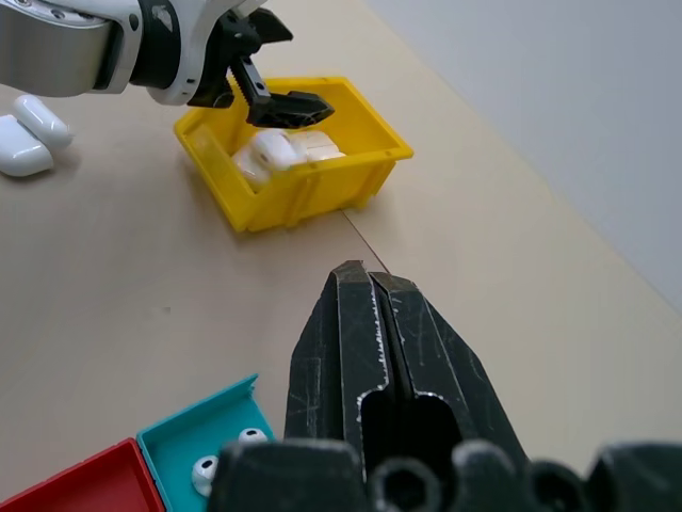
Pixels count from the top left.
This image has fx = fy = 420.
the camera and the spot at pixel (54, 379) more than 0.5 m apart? No.
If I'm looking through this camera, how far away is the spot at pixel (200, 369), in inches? 10.6 in.
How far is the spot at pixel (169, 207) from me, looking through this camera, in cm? 33.6 cm.
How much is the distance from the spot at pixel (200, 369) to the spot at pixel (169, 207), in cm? 13.7 cm.
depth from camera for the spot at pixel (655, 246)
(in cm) 55.6 cm.
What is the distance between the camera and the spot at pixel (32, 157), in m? 0.298 m.
